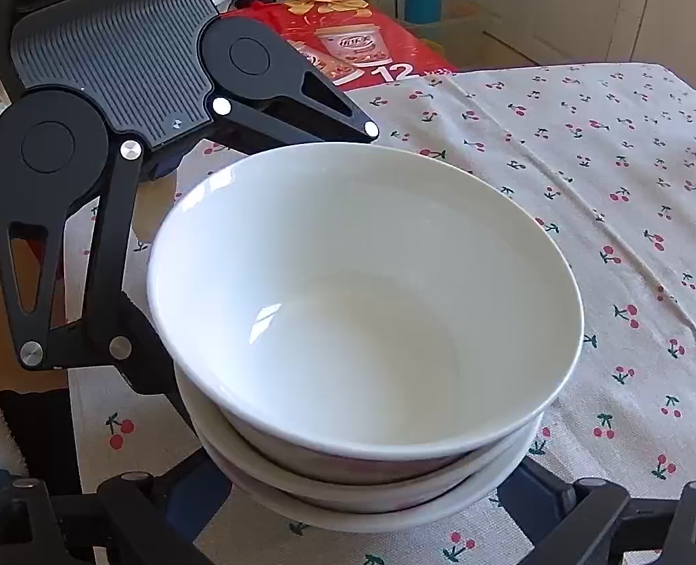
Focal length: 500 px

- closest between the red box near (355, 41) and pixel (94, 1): pixel (94, 1)
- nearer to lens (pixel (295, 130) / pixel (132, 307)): pixel (132, 307)
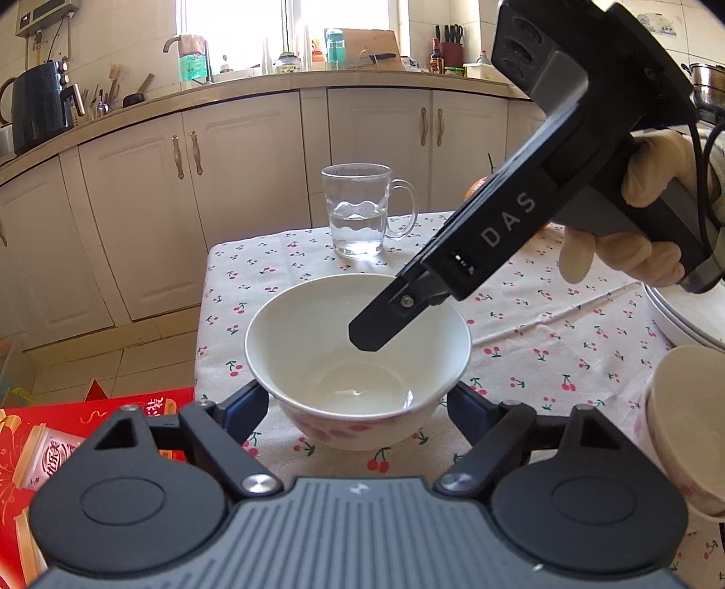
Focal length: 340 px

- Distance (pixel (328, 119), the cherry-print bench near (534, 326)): 94.8 centimetres
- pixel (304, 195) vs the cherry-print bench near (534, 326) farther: pixel (304, 195)
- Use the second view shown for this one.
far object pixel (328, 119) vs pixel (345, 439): pixel (328, 119)
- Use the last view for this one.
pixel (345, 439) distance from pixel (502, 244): 9.2 centimetres
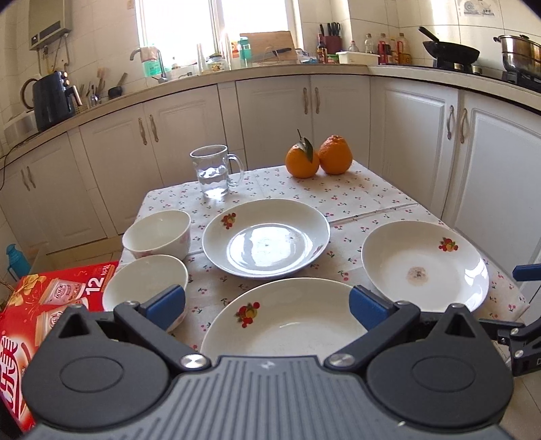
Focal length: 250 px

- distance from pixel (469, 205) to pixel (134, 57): 181.8 centimetres
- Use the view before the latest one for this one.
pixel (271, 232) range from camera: 109.4 centimetres
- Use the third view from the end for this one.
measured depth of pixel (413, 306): 14.7 centimetres
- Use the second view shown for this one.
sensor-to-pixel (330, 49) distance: 98.5 centimetres
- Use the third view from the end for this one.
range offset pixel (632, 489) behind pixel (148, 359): 2.6 centimetres
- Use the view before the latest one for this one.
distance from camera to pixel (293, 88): 83.4 centimetres
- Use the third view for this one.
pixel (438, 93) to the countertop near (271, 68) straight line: 75.3 centimetres
